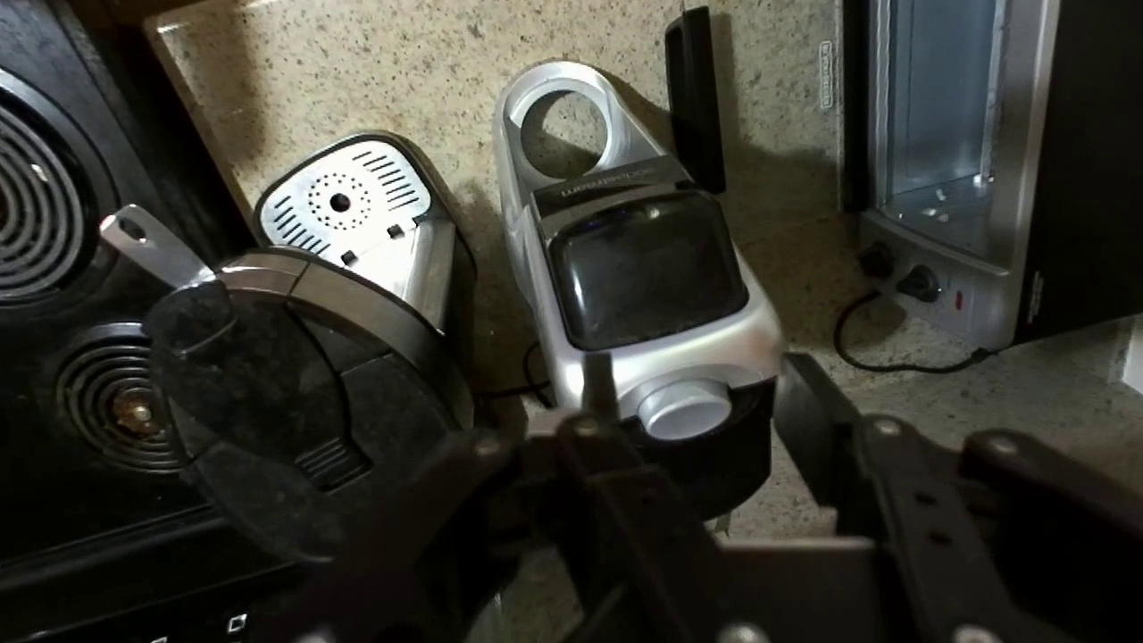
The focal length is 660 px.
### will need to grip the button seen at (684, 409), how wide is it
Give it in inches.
My estimate is 1.0 inches.

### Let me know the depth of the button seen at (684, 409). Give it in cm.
The button seen at (684, 409) sits about 27.8 centimetres away.

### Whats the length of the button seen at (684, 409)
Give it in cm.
Maybe 3.8 centimetres.

